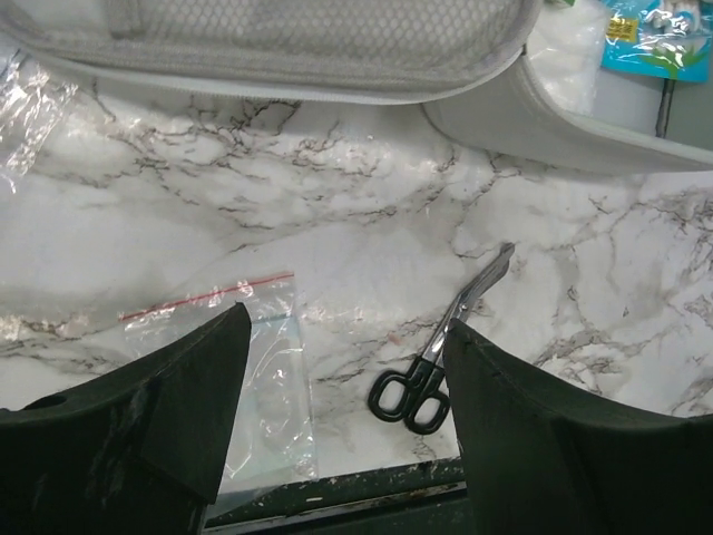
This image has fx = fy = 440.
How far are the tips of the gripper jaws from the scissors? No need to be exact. 155 millimetres away.
